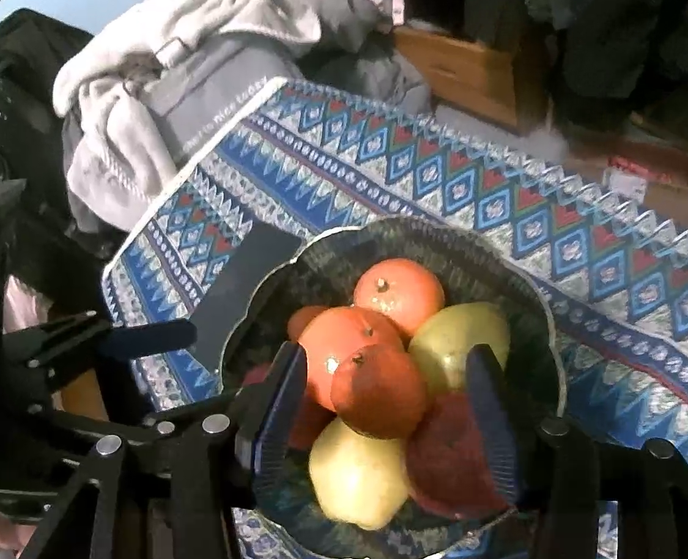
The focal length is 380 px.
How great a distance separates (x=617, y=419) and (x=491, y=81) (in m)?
0.683

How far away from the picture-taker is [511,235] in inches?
10.84

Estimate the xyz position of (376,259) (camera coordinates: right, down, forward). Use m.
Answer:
(0.026, -0.017, 0.308)

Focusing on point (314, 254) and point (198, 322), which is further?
point (198, 322)

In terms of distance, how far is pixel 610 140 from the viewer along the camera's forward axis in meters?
0.532

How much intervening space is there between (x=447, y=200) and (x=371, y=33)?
0.660 metres

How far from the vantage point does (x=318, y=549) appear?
0.623ft

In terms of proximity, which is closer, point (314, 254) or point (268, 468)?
point (268, 468)

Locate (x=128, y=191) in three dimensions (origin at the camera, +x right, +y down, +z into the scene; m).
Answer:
(-0.309, -0.119, 0.465)

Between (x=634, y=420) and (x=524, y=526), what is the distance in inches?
3.68

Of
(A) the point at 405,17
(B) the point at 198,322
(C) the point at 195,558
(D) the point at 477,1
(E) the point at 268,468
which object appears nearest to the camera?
(C) the point at 195,558

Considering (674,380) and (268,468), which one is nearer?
(268,468)

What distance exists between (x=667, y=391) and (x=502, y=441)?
18.7 cm

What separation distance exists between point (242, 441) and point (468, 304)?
186 mm

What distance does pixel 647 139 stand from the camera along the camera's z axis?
48.4cm

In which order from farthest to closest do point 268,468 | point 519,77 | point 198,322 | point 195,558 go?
point 519,77
point 198,322
point 268,468
point 195,558

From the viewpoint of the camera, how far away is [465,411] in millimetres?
165

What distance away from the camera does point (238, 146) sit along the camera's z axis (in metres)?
0.449

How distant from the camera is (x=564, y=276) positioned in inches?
9.64

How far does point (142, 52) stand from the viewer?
44.7cm

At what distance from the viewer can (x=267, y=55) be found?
47.7 cm

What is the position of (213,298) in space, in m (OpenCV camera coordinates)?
(-0.136, 0.021, 0.377)

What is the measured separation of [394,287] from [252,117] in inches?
13.15
